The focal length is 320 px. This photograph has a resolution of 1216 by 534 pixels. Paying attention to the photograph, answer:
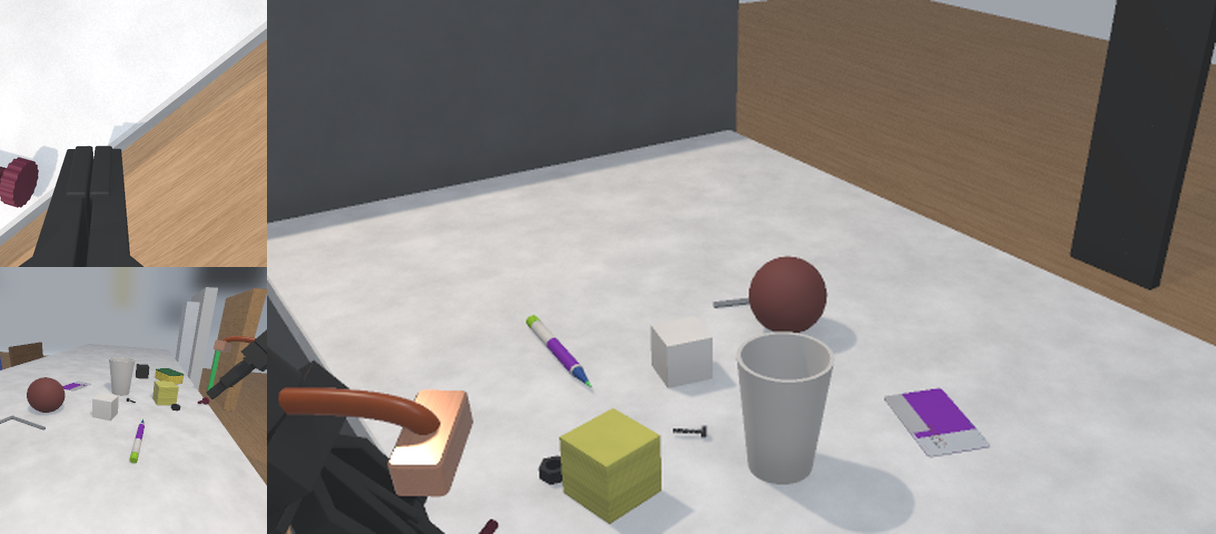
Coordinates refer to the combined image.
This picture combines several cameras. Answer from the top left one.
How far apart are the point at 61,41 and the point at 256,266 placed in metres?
0.817

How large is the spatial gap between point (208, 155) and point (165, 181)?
129 mm

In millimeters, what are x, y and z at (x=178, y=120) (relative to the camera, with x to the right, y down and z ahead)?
(116, -33, 845)

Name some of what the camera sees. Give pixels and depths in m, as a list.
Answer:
- bolt (12, 180): 0.118 m

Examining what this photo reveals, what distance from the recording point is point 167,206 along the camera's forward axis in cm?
83.3

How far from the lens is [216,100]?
2.736 feet

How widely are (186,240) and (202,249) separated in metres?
0.048

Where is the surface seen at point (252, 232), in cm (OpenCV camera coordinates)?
(29.6, 24.6, 79.6)

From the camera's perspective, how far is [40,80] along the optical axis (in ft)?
0.458

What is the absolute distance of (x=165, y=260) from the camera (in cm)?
82.3

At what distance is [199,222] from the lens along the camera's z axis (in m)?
0.817

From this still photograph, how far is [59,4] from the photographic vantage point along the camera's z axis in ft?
0.461

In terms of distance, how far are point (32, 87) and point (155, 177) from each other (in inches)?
28.48

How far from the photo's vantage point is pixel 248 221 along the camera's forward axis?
2.623ft

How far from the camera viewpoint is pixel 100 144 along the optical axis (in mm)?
133
